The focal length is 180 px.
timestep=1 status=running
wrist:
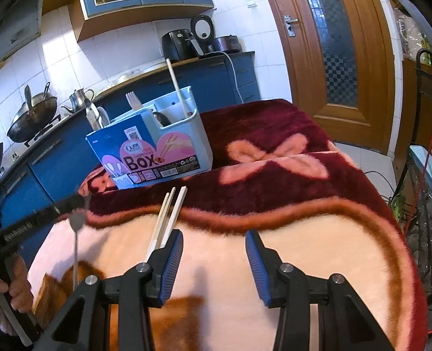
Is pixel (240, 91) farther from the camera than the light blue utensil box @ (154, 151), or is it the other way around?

Pixel (240, 91)

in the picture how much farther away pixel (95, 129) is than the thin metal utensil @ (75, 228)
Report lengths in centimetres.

Approximately 11.1 cm

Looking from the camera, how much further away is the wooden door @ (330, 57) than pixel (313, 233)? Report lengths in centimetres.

Approximately 73.4 cm

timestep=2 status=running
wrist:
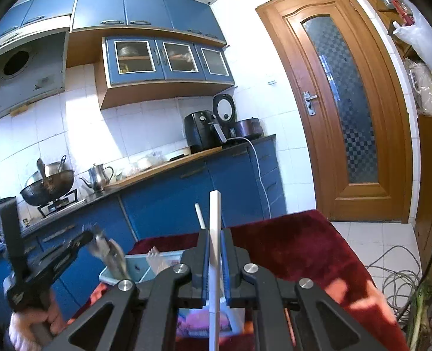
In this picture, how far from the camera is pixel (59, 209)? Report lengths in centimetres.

Approximately 54.0 cm

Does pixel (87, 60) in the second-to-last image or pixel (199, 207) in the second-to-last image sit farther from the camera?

Pixel (87, 60) in the second-to-last image

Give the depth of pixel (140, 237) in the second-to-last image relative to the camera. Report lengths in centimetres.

Approximately 18.8 cm

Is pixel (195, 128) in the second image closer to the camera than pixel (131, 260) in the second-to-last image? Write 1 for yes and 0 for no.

0

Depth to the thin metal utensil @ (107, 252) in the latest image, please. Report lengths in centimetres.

Approximately 21.9 cm

